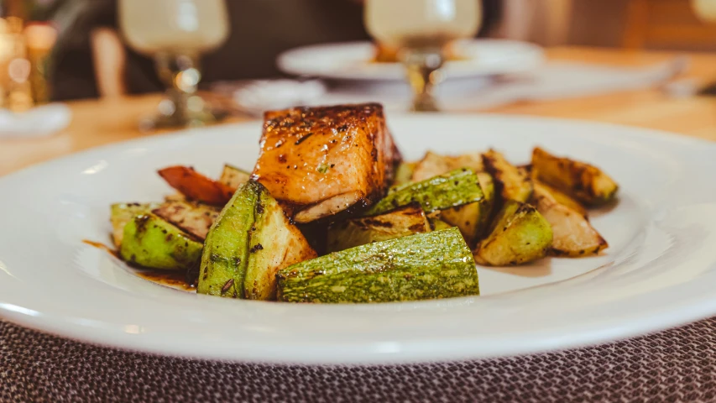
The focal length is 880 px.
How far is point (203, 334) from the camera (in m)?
0.257
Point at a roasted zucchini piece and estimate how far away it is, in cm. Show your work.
Position in the image: (386, 272)
Edge pixels: (279, 284), (473, 262)
Size in the image = sqrt((473 - 279)**2 + (284 - 262)**2) = 195 px
Physical size ~ 6.9 cm
Distance from the camera = focal length * physical size / size in the image = 880 * 6.9 / 195 = 31.1 cm
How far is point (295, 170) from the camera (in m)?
0.354
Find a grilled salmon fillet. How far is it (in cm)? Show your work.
Position in the image: (326, 159)
Edge pixels: (253, 169), (396, 149)
Size in the image = sqrt((396 - 253)**2 + (169 - 149)**2) = 144 px
Physical size ~ 5.9 cm
Distance from the camera = focal length * physical size / size in the image = 880 * 5.9 / 144 = 36.1 cm
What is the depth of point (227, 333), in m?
0.258
